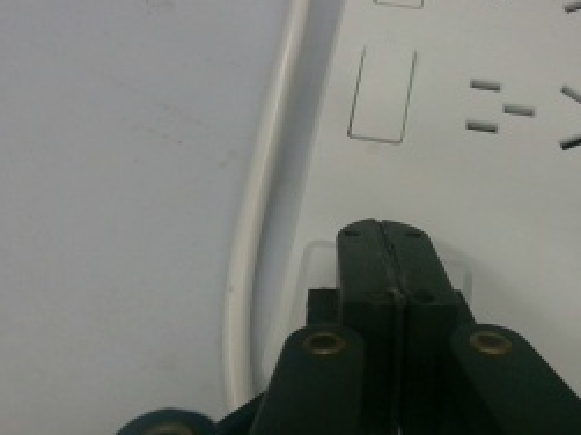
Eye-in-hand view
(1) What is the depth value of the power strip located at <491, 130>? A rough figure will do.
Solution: It's 12 cm away.
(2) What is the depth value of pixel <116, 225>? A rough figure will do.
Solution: It's 15 cm away.
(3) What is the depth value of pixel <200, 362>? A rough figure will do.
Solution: It's 13 cm away.
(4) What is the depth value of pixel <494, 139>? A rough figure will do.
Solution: It's 12 cm away.
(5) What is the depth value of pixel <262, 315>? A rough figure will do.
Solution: It's 13 cm away.
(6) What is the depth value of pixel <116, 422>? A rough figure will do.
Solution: It's 13 cm away.
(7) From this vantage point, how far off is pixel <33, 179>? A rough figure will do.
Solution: Depth: 16 cm.
